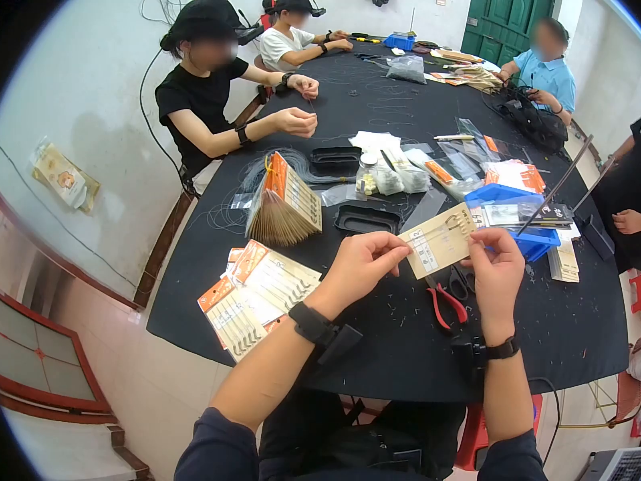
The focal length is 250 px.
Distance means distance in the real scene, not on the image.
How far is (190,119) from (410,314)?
685mm

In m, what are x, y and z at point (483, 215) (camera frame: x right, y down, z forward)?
(0.293, -0.051, 0.374)

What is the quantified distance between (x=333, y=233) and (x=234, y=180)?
0.26 m

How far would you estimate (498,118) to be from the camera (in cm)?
62.2

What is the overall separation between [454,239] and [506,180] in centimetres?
34.2

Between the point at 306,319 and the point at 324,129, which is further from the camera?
the point at 324,129

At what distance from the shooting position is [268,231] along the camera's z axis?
393mm

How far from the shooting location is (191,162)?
0.77 m

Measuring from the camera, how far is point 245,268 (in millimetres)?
391

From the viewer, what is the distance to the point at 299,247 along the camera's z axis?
0.42 metres

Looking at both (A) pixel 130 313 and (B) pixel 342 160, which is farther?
(A) pixel 130 313

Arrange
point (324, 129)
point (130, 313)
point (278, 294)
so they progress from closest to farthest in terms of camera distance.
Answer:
point (278, 294)
point (324, 129)
point (130, 313)

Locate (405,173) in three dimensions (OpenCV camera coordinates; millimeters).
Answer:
(164, -134, 453)

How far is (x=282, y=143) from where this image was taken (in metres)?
0.57

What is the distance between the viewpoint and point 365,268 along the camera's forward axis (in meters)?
0.30

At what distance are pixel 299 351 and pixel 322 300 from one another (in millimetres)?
71

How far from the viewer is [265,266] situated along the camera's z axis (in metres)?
0.39

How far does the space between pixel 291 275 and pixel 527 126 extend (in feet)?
2.86

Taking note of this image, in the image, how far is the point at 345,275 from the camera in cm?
29.7

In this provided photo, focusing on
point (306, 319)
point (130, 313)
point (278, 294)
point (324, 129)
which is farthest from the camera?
point (130, 313)

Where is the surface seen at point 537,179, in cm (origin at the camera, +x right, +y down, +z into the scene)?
(57.0, -17.7, 45.1)

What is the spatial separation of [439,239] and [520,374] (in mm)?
231
